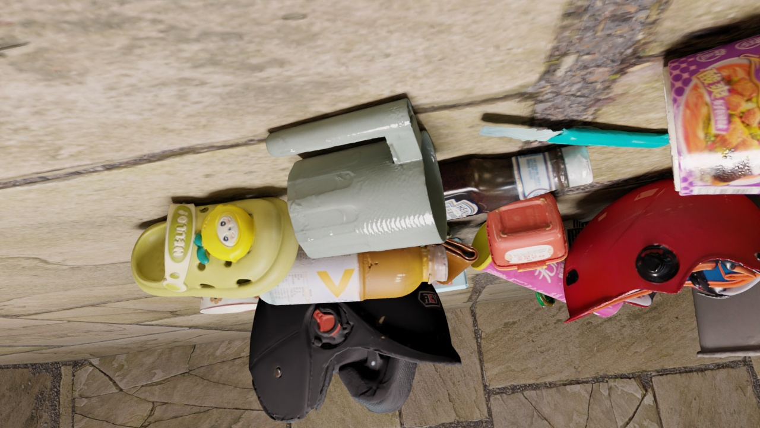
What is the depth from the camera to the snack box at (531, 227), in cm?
63.9
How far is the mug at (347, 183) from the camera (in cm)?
39.8
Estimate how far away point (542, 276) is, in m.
0.711
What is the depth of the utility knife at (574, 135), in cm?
43.9
